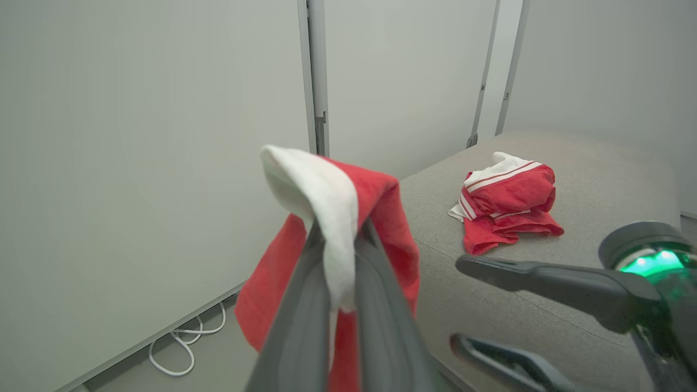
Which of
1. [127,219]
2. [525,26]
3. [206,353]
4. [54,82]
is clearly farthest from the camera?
[525,26]

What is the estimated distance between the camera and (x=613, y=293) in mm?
103

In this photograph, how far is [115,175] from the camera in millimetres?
477

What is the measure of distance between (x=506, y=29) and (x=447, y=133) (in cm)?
54.9

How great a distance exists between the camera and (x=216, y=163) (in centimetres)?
60.0

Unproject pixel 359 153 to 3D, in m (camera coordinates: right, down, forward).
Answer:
(0.040, -0.120, 0.932)

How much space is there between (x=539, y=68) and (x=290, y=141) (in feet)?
3.927

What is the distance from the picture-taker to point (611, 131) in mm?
1056

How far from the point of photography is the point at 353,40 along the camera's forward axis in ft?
2.455

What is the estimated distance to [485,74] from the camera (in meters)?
1.367

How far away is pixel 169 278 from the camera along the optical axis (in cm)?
60.4

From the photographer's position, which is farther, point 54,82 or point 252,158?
point 252,158

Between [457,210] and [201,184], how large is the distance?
55.2 centimetres

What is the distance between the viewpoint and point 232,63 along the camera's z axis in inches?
21.99

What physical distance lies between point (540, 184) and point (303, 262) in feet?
1.561

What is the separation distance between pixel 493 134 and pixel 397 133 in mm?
728

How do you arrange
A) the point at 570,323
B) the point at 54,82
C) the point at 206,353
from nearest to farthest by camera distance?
the point at 570,323
the point at 54,82
the point at 206,353

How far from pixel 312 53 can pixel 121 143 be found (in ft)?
1.548

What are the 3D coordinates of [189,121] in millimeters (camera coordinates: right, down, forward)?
(-324, -134, 536)

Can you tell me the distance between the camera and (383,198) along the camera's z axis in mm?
98

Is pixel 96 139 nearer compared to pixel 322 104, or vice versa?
pixel 96 139

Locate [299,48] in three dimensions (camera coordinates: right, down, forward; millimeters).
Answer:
(-120, -345, 653)

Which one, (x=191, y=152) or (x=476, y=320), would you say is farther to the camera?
(x=191, y=152)
